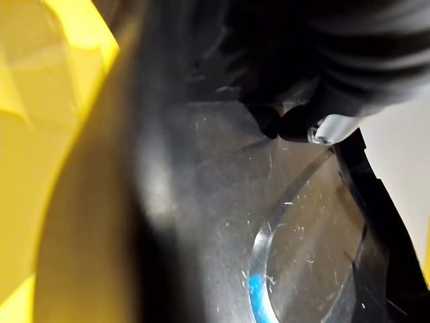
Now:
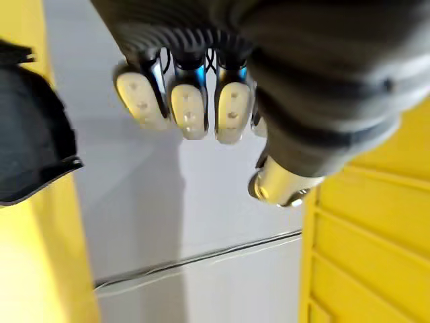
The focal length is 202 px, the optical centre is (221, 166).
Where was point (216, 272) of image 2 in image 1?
out of view
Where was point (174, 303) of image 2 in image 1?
out of view
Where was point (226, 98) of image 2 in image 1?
moved
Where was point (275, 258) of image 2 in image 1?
out of view
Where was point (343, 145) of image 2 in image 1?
on the gripper
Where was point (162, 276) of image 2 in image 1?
out of view
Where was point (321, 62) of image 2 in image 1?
on the gripper
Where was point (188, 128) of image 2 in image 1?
moved
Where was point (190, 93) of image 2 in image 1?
moved
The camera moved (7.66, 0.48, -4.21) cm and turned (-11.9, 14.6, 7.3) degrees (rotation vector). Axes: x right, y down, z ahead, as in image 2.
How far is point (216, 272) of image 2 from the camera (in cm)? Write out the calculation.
Match in image 1: out of view, so can't triangulate
Depth ≈ 95.8 cm
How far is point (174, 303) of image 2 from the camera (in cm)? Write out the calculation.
Match in image 1: out of view, so can't triangulate
Depth ≈ 89.1 cm
